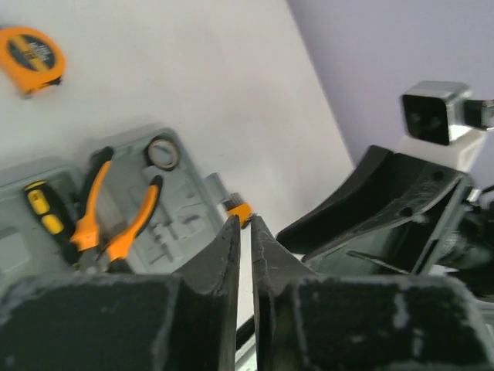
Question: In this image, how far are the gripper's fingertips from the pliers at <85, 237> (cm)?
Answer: 19.2 cm

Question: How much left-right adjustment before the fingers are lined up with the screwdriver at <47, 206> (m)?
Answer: Left: 0.180 m

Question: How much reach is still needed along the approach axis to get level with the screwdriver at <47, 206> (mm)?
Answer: 78 mm

